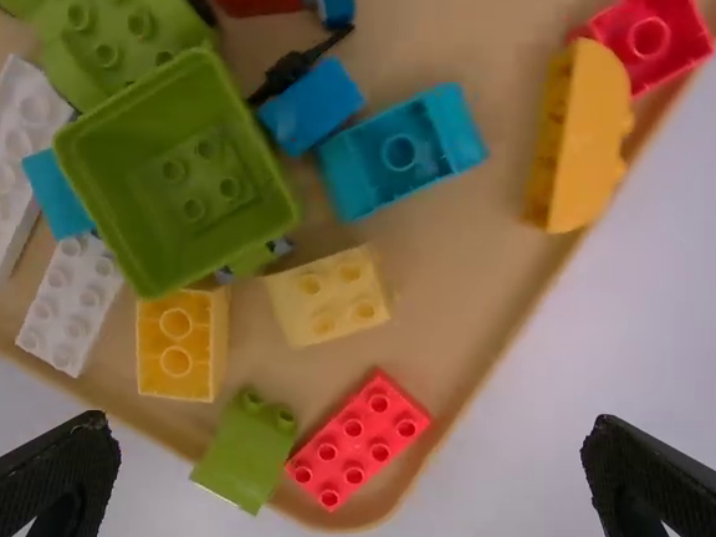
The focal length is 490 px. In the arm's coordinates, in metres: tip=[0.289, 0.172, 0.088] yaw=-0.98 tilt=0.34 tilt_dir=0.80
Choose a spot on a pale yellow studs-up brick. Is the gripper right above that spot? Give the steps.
Pale yellow studs-up brick: pixel (327, 297)
Where the gripper would land: (366, 322)
Gap right in the picture ≈ -0.015 m
Gap up in the picture ≈ 0.010 m
Picture right, in the arm's axes = (cos(yaw), sin(yaw)) = (cos(-0.98), sin(-0.98)) = (0.557, -0.830)
Picture up, in the arm's axes = (-sin(yaw), cos(yaw)) = (0.830, 0.557)
Move = gap right × picture right + gap up × picture up = -0.015 × (0.557, -0.830) + 0.010 × (0.830, 0.557) = (0.000, 0.018) m
New position = tip + move = (0.289, 0.172) + (0.000, 0.018) = (0.289, 0.190) m
Distance to move = √(0.000² + 0.018²) = 0.018 m
Lined up (within 0.02 m)? 0.018 < 0.02, so yes
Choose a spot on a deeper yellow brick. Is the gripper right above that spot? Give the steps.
Deeper yellow brick: pixel (183, 342)
Where the gripper would land: (366, 322)
Gap right in the picture ≈ -0.076 m
Gap up in the picture ≈ -0.009 m
Picture right, in the arm's axes = (cos(yaw), sin(yaw)) = (cos(-0.98), sin(-0.98)) = (0.557, -0.830)
Picture up, in the arm's axes = (-sin(yaw), cos(yaw)) = (0.830, 0.557)
Move = gap right × picture right + gap up × picture up = -0.076 × (0.557, -0.830) + (-0.009) × (0.830, 0.557) = (-0.050, 0.058) m
New position = tip + move = (0.289, 0.172) + (-0.050, 0.058) = (0.239, 0.230) m
Distance to move = √((-0.050)² + 0.058²) = 0.077 m
Lined up (within 0.02 m)? 0.077 ≥ 0.02, so no
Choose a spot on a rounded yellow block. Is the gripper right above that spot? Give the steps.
Rounded yellow block: pixel (589, 137)
Where the gripper would land: (366, 322)
Gap right in the picture ≈ 0.076 m
Gap up in the picture ≈ 0.068 m
Picture right, in the arm's axes = (cos(yaw), sin(yaw)) = (cos(-0.98), sin(-0.98)) = (0.557, -0.830)
Picture up, in the arm's axes = (-sin(yaw), cos(yaw)) = (0.830, 0.557)
Move = gap right × picture right + gap up × picture up = 0.076 × (0.557, -0.830) + 0.068 × (0.830, 0.557) = (0.099, -0.025) m
New position = tip + move = (0.289, 0.172) + (0.099, -0.025) = (0.388, 0.147) m
Distance to move = √(0.099² + (-0.025)²) = 0.102 m
Lined up (within 0.02 m)? 0.102 ≥ 0.02, so no
